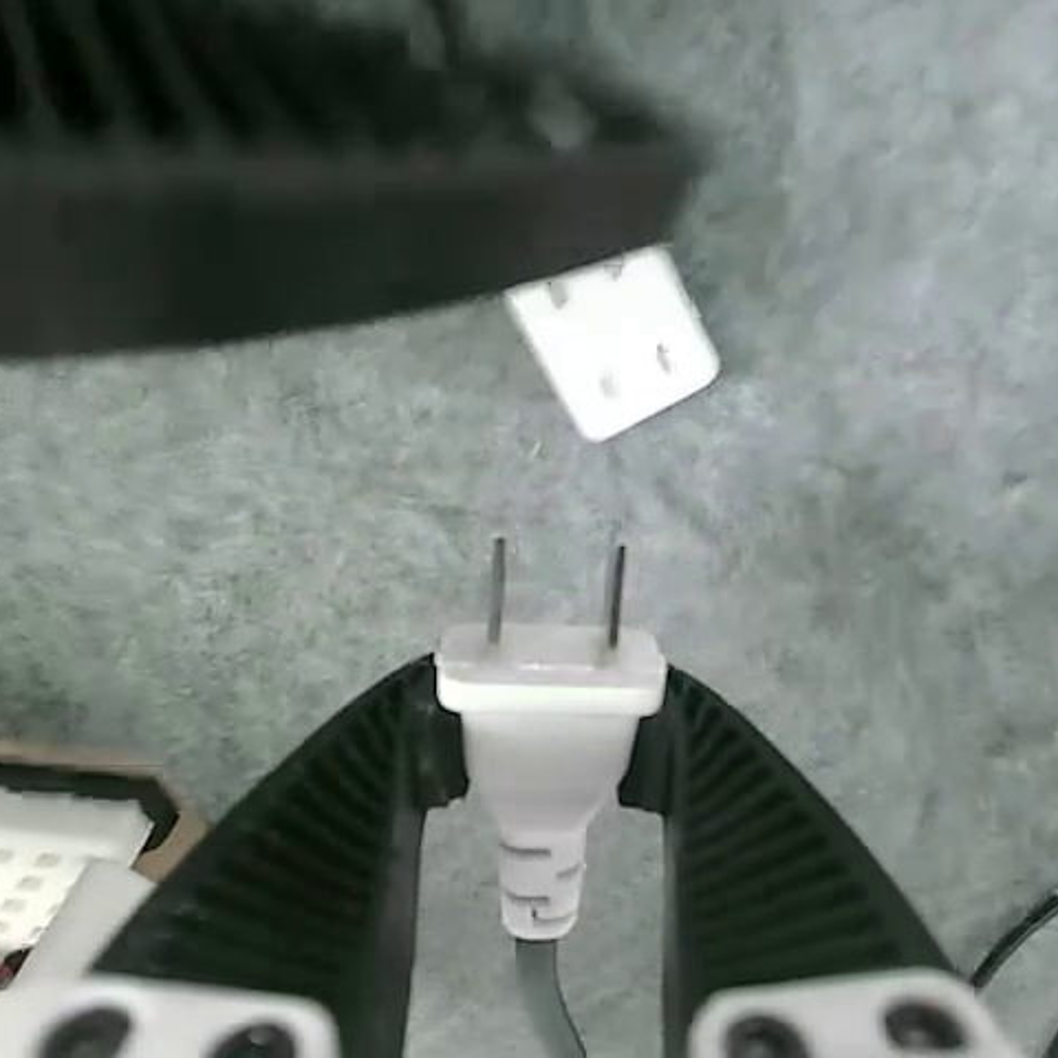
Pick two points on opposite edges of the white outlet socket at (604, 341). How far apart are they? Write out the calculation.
True size ≈ 3.2 cm
Edge pixels: (543, 372), (689, 299)
Apparent size = √((689 − 543)² + (372 − 299)²) = 163 px
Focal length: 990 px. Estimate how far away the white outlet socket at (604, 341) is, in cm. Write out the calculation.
Distance = focal length × true size ÷ apparent size = 990 × 3.2 ÷ 163 = 19.4 cm
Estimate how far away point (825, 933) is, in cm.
8.5
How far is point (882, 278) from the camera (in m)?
0.208
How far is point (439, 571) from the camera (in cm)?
23.0
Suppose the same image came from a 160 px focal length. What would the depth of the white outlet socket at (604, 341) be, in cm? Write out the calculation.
Distance = focal length × true size ÷ apparent size = 160 × 3.2 ÷ 163 = 3.1 cm
